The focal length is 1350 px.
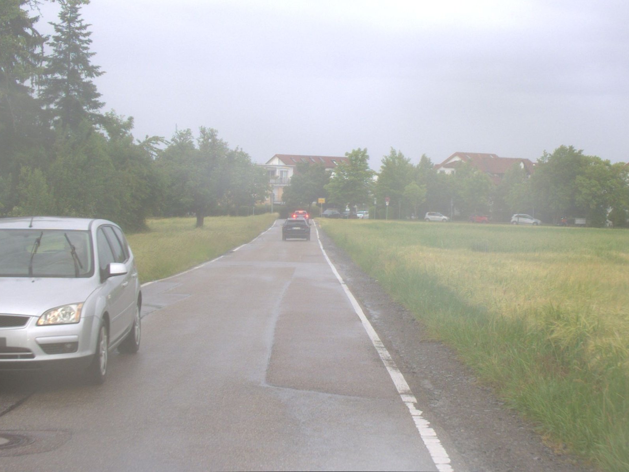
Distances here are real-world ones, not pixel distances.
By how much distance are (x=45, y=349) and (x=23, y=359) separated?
8.2 inches

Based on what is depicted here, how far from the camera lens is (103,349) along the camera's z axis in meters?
12.1

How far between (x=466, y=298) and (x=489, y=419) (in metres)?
9.81

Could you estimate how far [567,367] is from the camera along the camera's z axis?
1179cm

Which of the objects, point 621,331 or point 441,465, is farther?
point 621,331

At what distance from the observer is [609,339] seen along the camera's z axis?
441 inches

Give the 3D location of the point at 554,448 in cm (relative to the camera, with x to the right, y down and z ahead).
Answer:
(161, 141, 900)

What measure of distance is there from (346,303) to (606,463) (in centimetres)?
1582

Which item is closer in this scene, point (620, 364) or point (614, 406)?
point (614, 406)

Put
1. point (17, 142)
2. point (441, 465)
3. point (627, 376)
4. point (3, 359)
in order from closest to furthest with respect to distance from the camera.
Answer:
point (441, 465)
point (627, 376)
point (3, 359)
point (17, 142)

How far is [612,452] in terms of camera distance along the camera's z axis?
7993mm

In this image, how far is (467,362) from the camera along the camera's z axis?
45.3ft

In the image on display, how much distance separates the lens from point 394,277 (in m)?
30.5

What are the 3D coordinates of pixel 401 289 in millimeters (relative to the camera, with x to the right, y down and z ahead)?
(1778, 1084, 27579)

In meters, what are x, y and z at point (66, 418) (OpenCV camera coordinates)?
(-1.88, 1.37, 10.21)

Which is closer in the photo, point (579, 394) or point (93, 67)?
point (579, 394)

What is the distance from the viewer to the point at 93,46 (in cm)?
7911

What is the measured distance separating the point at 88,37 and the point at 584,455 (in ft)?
241

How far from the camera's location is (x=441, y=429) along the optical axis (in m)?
9.95

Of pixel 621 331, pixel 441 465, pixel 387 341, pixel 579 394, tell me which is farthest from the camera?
pixel 387 341

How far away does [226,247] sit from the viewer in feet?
194

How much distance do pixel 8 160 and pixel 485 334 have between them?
58289 mm

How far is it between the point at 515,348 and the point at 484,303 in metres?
5.47
